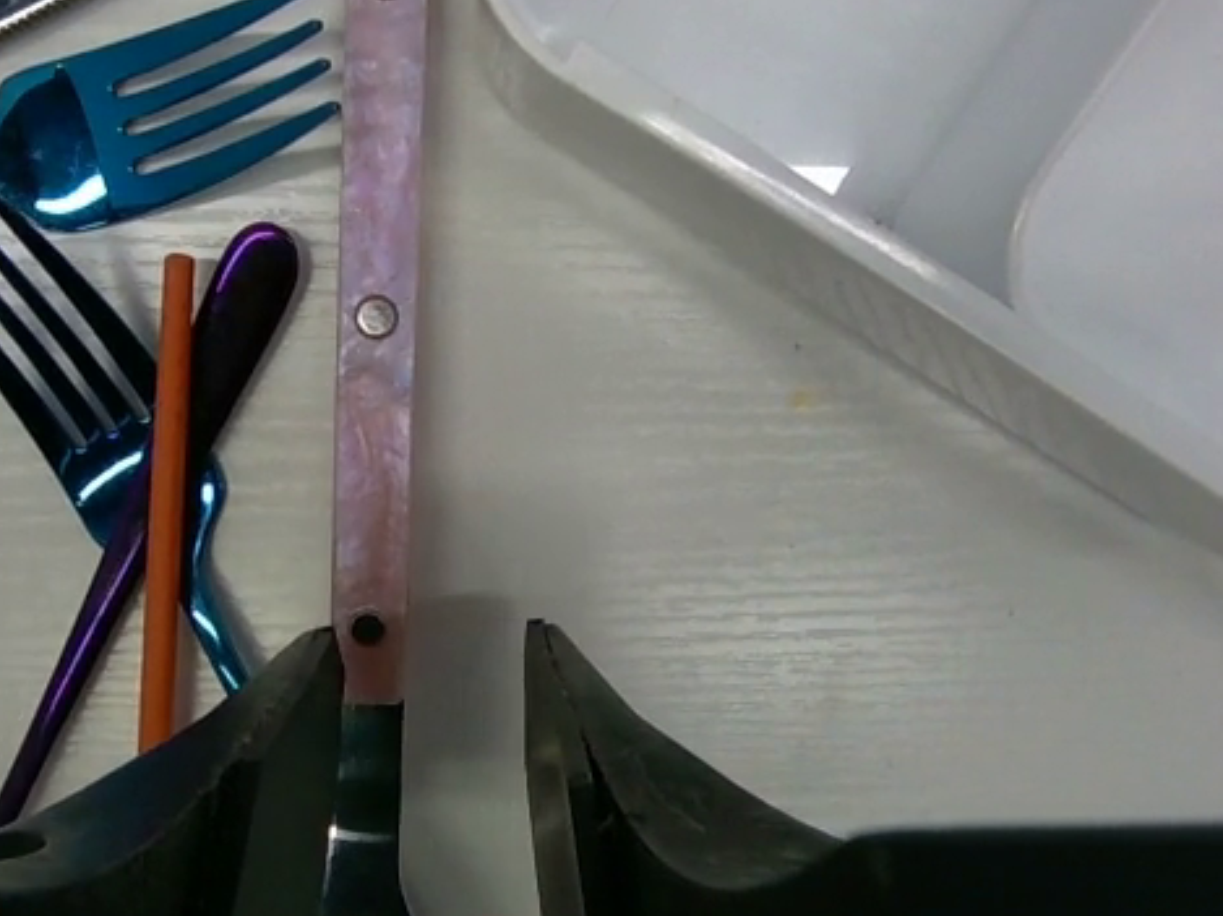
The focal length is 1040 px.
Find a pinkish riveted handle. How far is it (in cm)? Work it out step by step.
Pixel: (384, 178)
Endpoints: (343, 293), (416, 295)
Apparent size = √((416 − 343)² + (295 − 293)²) = 73 px
True size ≈ 1.1 cm
Depth = focal length × true size / apparent size = 1040 × 1.1 / 73 = 15.7 cm
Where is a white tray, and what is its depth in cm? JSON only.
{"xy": [987, 118], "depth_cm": 14.7}
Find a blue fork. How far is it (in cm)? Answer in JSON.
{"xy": [63, 147], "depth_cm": 15.1}
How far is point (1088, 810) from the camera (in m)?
0.173
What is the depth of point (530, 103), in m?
0.149
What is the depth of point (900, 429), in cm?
16.0
